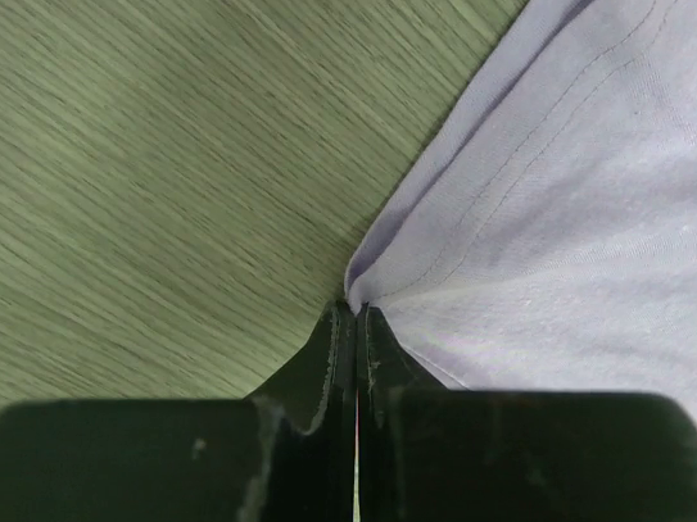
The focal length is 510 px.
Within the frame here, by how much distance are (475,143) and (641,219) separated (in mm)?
59

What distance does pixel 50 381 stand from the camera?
151 millimetres

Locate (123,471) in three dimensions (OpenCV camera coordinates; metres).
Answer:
(-0.014, 0.013, 0.032)

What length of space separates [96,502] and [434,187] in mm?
124

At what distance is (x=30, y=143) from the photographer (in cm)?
12.7

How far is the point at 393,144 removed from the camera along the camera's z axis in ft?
0.45

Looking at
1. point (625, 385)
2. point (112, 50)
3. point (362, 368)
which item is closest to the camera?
point (362, 368)

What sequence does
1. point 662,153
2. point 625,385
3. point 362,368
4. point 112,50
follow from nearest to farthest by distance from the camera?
point 362,368
point 112,50
point 662,153
point 625,385

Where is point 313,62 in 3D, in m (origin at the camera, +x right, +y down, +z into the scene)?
(-0.009, -0.051, 0.128)

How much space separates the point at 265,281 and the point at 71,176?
5.7cm

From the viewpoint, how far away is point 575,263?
0.504 ft

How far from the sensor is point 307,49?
0.416 feet

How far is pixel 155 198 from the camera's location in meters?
0.14

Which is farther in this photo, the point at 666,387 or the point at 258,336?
the point at 666,387

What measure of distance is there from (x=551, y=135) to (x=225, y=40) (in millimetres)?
91

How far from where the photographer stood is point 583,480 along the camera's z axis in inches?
1.20

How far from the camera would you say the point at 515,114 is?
0.451 ft

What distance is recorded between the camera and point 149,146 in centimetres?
13.1

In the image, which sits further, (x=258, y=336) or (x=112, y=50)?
(x=258, y=336)

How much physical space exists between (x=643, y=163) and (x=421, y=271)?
0.241 ft

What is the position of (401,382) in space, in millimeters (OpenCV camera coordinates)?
(9, 21, 87)

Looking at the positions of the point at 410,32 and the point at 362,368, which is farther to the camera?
the point at 410,32
